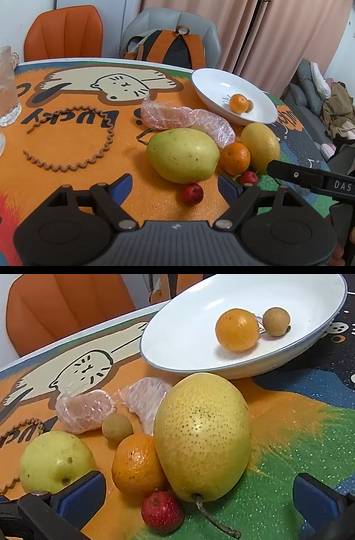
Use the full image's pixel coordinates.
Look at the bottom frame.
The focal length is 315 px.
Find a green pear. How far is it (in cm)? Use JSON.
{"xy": [55, 459], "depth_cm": 19.8}
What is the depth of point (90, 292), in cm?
100.6
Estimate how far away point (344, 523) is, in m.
0.072
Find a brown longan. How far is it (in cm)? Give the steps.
Position in the image: (275, 321)
Edges: (261, 322), (290, 322)
Apparent size = 290 - 261 = 29 px
Real size ≈ 2.6 cm
Distance = focal length × real size / apparent size = 315 × 2.6 / 29 = 28.2 cm
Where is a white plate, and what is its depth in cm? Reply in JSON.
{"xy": [189, 336], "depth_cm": 33.2}
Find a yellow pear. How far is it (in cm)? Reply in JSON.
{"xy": [204, 435], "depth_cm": 16.5}
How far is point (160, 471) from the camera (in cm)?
19.4
